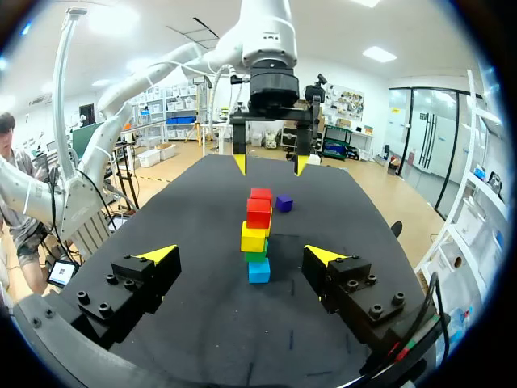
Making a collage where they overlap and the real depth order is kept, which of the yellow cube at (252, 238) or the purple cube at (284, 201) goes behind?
the purple cube
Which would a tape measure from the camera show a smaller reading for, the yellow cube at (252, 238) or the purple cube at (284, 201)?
the yellow cube
